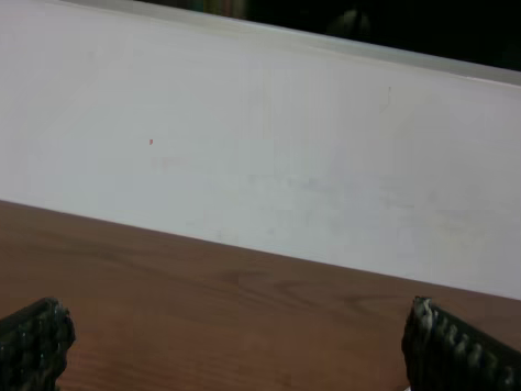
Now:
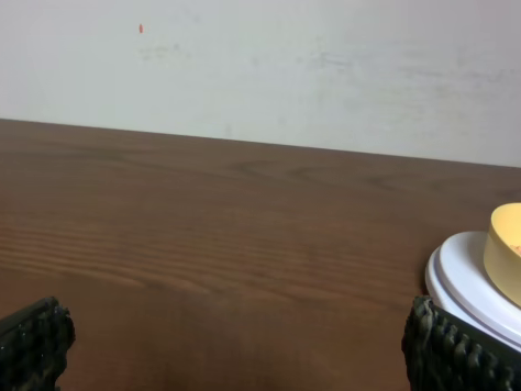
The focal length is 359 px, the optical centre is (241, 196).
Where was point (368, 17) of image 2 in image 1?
[352, 154]
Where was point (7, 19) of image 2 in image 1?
[32, 119]
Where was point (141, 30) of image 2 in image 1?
[151, 143]
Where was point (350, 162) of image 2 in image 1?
[329, 279]
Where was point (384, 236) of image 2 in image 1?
[355, 369]
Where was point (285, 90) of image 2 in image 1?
[275, 206]
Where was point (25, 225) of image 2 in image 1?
hidden
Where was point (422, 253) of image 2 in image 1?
[391, 390]
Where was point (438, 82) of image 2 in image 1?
[411, 213]
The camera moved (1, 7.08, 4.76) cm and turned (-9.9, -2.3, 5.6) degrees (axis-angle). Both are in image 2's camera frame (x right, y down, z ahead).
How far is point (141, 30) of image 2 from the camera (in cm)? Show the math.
In image 1: (151, 143)
Lens distortion: small
Corrected for the turn = (151, 143) rotated by (9.9, 2.3, -5.6) degrees = (155, 87)
Shift in y = 87 - 30 = 57 px
Pixels from centre = 87 - 196 = -109 px
Depth = (focal length * move down - pixels from centre * move ahead) / shift = (359 * 7.08 - (-109) * 4.76) / 57 = (2541.72 - (-518.84)) / 57 = 3060.56 / 57 = 53.7 cm
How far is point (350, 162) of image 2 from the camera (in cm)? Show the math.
In image 1: (329, 279)
Lens distortion: small
Corrected for the turn = (329, 279) rotated by (9.9, 2.3, -5.6) degrees = (347, 207)
Shift in y = 207 - 162 = 45 px
Pixels from centre = 207 - 196 = 11 px
Depth = (focal length * move down - pixels from centre * move ahead) / shift = (359 * 7.08 - 11 * 4.76) / 45 = (2541.72 - 52.36) / 45 = 2489.36 / 45 = 55.3 cm
